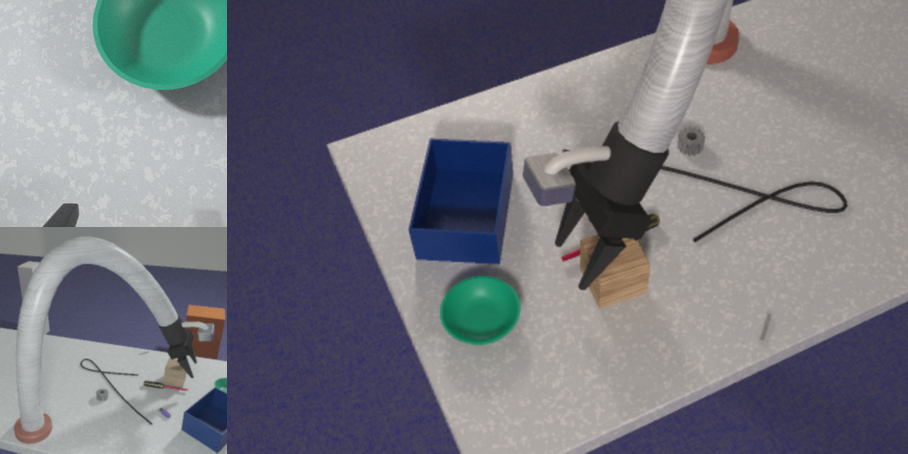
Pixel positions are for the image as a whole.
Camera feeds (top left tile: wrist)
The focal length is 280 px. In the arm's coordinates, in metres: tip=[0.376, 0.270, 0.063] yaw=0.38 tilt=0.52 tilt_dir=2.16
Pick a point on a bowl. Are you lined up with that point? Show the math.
Bowl: at (166, 39)
Where the gripper would land: (164, 197)
Error right in the image ≈ 0.002 m
Error up in the image ≈ 0.099 m
Image right, in the arm's axes = (cos(yaw), sin(yaw)) = (cos(0.38), sin(0.38)) = (0.929, 0.371)
Image up, in the arm's axes = (-sin(yaw), cos(yaw)) = (-0.371, 0.929)
Move = error right · image right + error up · image up = 0.002 · (0.929, 0.371) + 0.099 · (-0.371, 0.929) = (-0.035, 0.093) m
Goal = tip + move = (0.376, 0.270) + (-0.035, 0.093) = (0.341, 0.363) m
Length of the move = √((-0.035)² + 0.093²) = 0.099 m
Lined up (within 0.02 m)? 0.099 ≥ 0.02, so no
